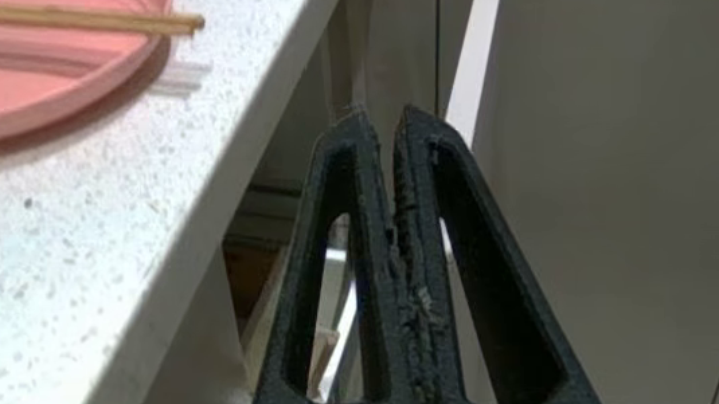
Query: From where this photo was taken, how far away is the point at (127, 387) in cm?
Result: 32.2
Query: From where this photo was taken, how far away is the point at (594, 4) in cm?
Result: 75.2
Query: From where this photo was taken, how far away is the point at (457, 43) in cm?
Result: 80.4
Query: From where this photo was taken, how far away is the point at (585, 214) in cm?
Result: 90.0
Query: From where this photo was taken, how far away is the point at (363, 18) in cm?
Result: 79.5
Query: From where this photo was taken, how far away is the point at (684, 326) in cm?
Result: 97.3
